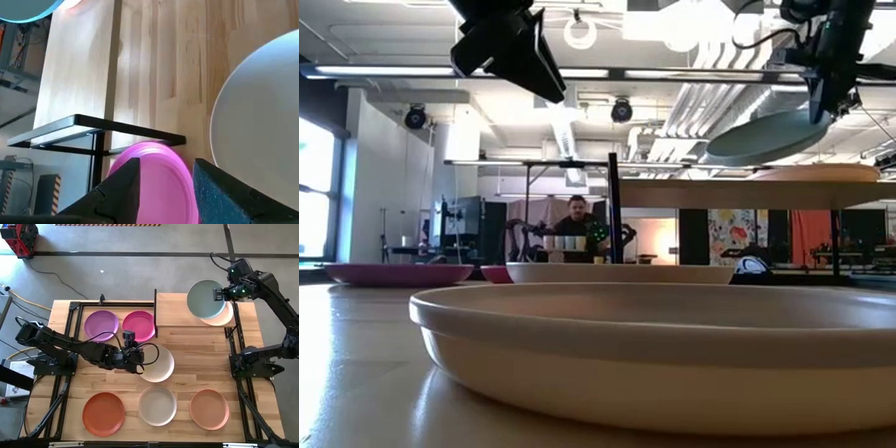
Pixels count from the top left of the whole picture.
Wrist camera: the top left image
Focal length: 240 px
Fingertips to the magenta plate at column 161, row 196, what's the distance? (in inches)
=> 10.3
